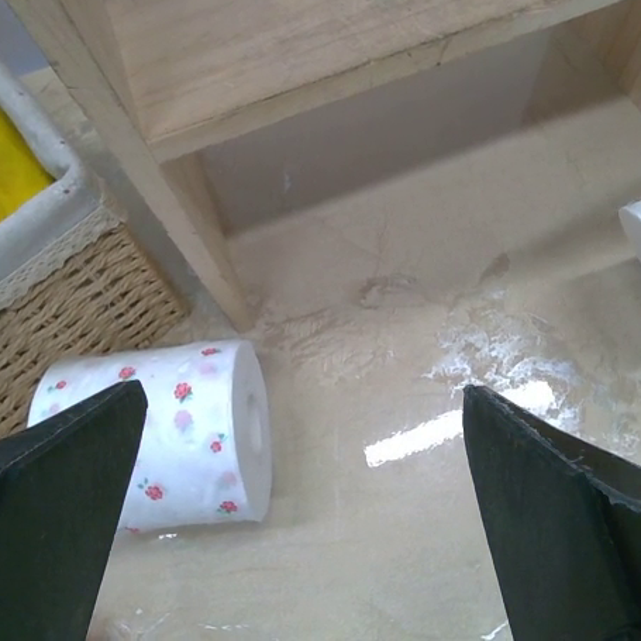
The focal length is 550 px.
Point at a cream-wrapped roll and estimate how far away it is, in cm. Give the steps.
Location: (204, 454)
Endpoints: (142, 351), (158, 528)
Size in the image = √((158 - 142)² + (528 - 351)²) = 178 px
Physical size ≈ 10.1 cm
Depth = focal length × physical size / size in the image = 550 × 10.1 / 178 = 31.2 cm
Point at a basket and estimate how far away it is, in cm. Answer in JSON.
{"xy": [104, 302], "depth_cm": 35.1}
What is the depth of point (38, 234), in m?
0.27
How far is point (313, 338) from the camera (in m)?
0.41
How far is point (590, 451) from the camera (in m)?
0.10
